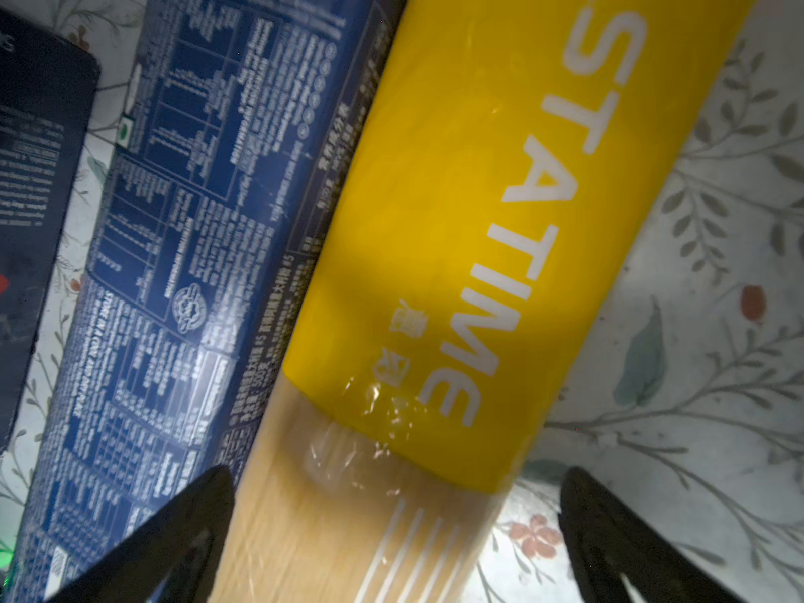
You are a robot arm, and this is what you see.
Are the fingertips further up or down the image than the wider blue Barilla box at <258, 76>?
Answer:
down
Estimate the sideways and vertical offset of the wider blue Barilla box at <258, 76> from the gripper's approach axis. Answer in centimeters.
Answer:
left: 3.9, then up: 9.7
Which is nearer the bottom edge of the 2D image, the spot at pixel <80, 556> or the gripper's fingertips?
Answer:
the spot at pixel <80, 556>
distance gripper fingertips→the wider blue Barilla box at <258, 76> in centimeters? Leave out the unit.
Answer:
11.3
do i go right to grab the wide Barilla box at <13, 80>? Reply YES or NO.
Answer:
NO
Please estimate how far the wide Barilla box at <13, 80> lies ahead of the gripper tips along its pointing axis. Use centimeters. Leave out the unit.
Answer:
7.8
